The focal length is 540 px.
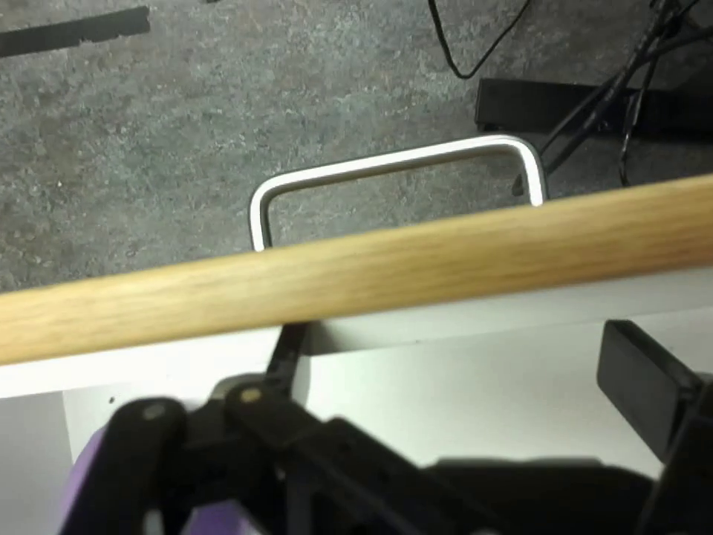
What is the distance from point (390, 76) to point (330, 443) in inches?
36.56

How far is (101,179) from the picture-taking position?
101.9 cm

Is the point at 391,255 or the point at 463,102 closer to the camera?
the point at 391,255

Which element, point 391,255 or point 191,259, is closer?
point 391,255

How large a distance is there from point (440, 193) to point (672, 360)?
833mm

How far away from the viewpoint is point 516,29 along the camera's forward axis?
917 mm

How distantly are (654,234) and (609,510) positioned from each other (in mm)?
71

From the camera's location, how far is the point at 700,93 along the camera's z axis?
852 mm

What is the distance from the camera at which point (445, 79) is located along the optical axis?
934mm

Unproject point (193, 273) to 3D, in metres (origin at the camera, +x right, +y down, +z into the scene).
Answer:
(-0.045, 0.002, 0.149)

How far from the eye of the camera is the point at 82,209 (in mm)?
1029

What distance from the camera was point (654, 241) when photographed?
0.131 metres

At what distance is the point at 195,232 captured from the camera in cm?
100.0

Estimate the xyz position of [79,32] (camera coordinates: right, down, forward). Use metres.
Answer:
(-0.519, -0.440, 1.012)

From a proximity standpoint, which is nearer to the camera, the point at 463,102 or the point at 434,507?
the point at 434,507

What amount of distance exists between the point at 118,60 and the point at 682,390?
3.605 ft

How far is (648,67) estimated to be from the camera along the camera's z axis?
88.8 cm
